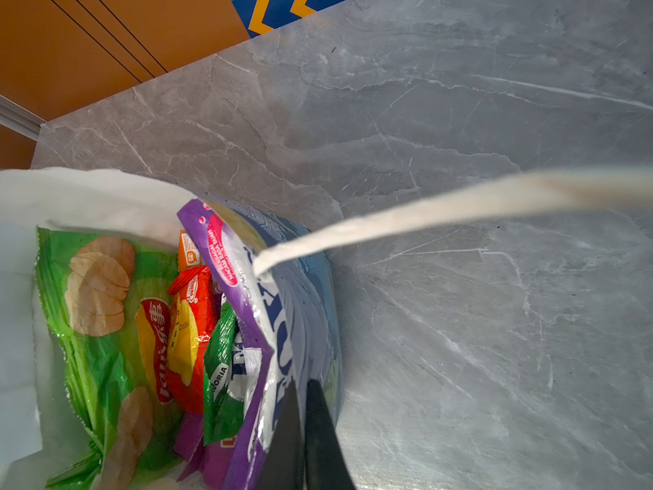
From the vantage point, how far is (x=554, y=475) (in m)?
0.26

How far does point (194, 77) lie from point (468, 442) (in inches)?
25.64

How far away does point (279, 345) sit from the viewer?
112 millimetres

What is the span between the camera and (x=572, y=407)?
10.40 inches

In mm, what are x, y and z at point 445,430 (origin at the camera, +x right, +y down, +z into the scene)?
(113, 168, 282)

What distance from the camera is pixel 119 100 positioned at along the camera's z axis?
1.806 ft

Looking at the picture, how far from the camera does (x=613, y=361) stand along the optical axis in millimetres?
265

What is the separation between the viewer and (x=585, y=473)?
253 mm

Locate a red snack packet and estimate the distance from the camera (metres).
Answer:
[189, 331], 0.187 metres

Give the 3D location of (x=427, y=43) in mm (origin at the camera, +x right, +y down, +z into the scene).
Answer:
(137, -260, 384)

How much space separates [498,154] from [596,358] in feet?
0.67

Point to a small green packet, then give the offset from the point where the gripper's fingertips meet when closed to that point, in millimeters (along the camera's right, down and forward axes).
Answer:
(224,368), offset (-57, 27, 79)

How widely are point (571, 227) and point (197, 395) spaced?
1.197 ft

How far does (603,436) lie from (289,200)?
37.5cm

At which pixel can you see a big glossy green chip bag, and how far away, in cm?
[99,331], 16.6 cm

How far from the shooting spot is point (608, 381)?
26.2 cm

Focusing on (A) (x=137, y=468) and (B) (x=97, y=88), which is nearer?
(A) (x=137, y=468)

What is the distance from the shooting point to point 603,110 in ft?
1.02

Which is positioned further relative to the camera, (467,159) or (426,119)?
(426,119)

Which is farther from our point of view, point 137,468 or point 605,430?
point 605,430
